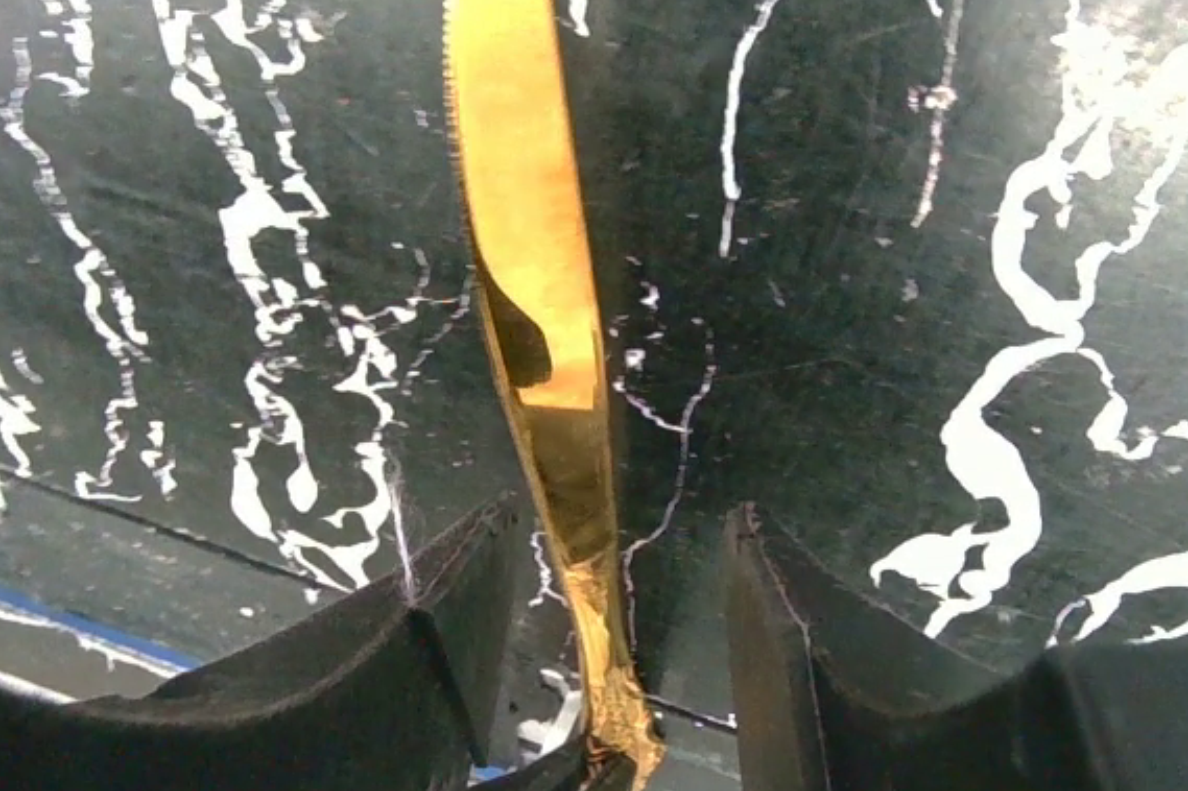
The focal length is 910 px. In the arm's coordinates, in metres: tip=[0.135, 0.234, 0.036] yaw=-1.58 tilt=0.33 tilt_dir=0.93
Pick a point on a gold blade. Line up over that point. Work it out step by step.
Gold blade: at (502, 55)
Where the gripper would land: (656, 421)
Error right in the image ~ -0.021 m
Error up in the image ~ 0.068 m
Image right, in the arm's axes = (cos(yaw), sin(yaw)) = (cos(-1.58), sin(-1.58)) = (-0.009, -1.000)
Image up, in the arm's axes = (-sin(yaw), cos(yaw)) = (1.000, -0.009)
Move = error right * image right + error up * image up = -0.021 * (-0.009, -1.000) + 0.068 * (1.000, -0.009) = (0.068, 0.020) m
Target = tip + move = (0.135, 0.234) + (0.068, 0.020) = (0.203, 0.254) m
Distance to move = sqrt(0.068**2 + 0.020**2) = 0.071 m
Lined up before the move (within 0.02 m)? 0.071 >= 0.02, so no
